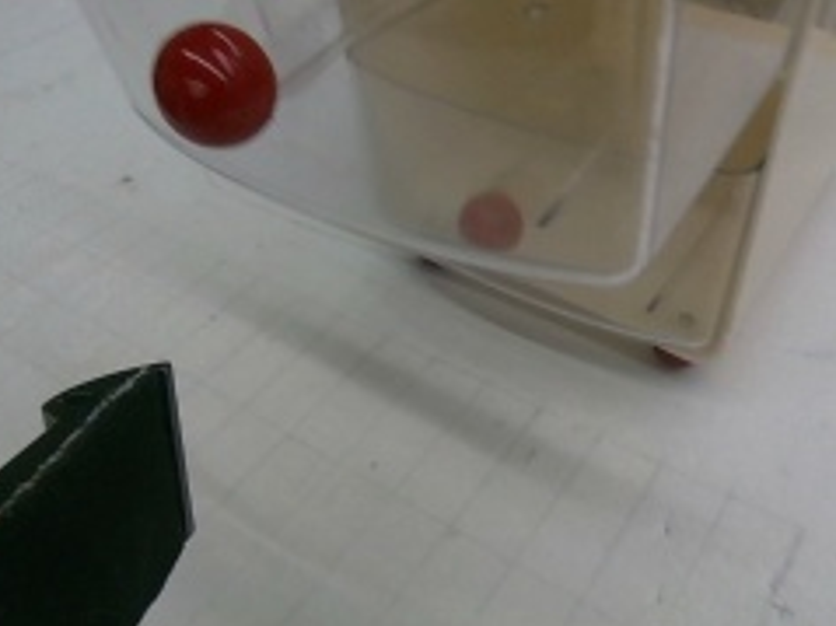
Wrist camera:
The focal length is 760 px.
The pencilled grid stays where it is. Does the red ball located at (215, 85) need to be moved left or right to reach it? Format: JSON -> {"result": "right"}
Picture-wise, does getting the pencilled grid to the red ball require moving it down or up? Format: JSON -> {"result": "up"}
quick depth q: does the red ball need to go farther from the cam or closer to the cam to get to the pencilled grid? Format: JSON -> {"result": "farther"}
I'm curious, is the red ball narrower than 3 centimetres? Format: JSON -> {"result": true}
